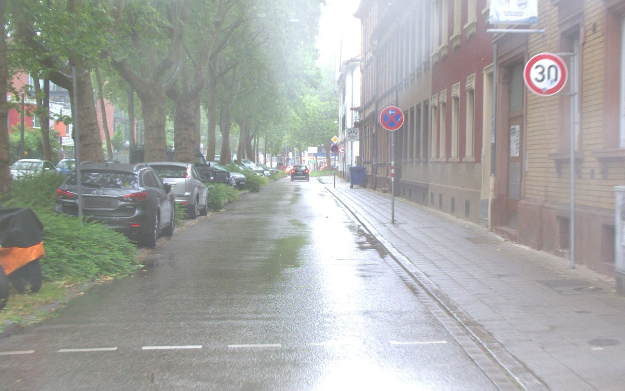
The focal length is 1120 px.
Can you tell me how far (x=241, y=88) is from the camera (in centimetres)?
7171

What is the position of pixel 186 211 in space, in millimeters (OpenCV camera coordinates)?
(-2850, 456, 25719)

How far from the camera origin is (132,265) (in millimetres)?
16069

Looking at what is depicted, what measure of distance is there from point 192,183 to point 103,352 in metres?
19.4

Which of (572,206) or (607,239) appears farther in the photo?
(572,206)

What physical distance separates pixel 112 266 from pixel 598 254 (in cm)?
672

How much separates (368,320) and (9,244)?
12.4 ft

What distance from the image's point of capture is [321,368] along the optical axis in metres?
8.87

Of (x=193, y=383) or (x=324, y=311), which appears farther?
(x=324, y=311)

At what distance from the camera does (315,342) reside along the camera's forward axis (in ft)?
33.3

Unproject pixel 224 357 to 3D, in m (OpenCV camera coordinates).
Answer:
(-0.73, 1.39, 9.41)

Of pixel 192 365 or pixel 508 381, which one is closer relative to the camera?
pixel 508 381

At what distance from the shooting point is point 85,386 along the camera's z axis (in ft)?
26.9

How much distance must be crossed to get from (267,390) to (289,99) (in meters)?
70.7

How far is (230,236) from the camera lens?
23553 mm

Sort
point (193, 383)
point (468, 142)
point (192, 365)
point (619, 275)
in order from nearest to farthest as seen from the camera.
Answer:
point (193, 383)
point (192, 365)
point (619, 275)
point (468, 142)

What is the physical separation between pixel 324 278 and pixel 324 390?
7.55 meters

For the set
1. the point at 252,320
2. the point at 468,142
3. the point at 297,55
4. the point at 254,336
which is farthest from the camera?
the point at 297,55

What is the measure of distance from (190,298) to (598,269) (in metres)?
5.65

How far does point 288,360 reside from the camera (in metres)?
9.21

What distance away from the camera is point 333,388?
8.07 meters

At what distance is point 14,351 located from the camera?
1004cm

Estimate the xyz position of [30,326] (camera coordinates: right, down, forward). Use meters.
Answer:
(-2.79, 1.34, 11.12)
